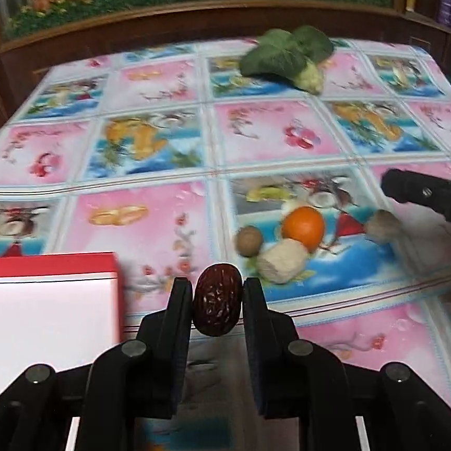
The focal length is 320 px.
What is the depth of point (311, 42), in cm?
41.5
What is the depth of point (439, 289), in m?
0.199
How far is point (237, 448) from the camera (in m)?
0.140
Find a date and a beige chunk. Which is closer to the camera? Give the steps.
Date: at (218, 292), depth ≈ 11.5 cm
Beige chunk: at (279, 263), depth ≈ 20.5 cm
Comparison: 11.5 < 20.5
Closer to the camera: date
